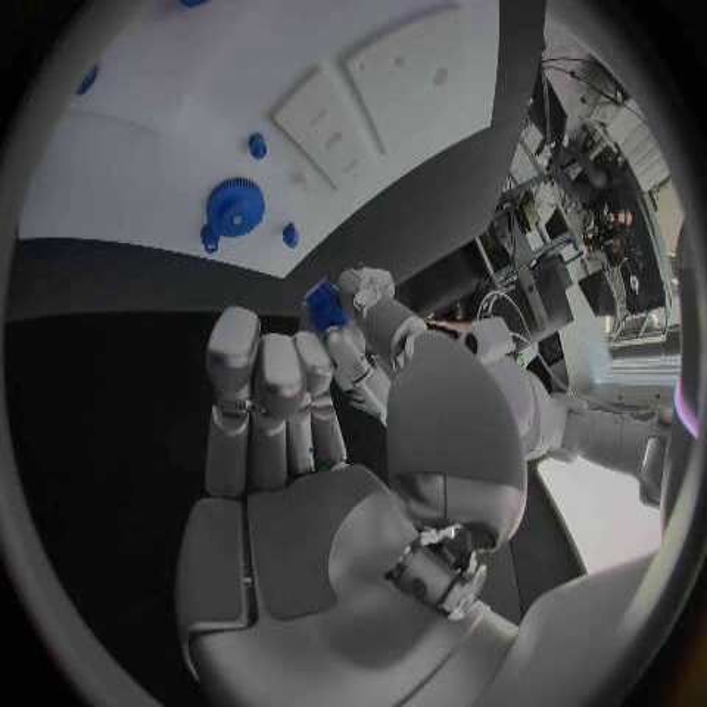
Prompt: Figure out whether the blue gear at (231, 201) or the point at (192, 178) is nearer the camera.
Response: the point at (192, 178)

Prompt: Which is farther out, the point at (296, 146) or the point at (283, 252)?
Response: the point at (283, 252)

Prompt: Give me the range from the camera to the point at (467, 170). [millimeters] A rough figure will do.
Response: roughly 245 mm

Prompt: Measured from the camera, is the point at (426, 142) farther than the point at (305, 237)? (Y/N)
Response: N

